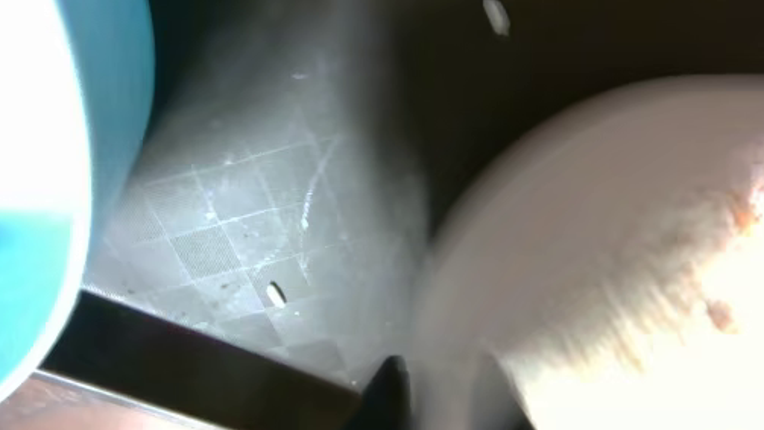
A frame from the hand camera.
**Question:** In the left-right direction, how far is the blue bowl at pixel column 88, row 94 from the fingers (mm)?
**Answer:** 35 mm left

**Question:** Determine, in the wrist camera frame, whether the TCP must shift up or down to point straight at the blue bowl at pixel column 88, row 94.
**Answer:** Up

